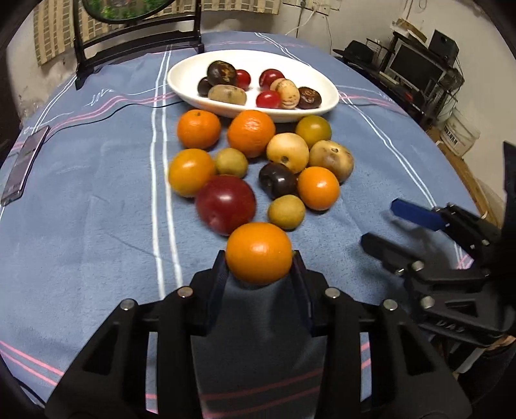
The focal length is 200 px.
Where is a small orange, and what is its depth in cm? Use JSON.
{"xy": [259, 253], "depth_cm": 9.9}
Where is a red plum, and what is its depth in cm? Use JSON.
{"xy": [226, 205], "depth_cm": 11.8}
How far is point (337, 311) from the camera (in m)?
0.063
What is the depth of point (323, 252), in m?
0.143
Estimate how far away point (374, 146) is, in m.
0.234
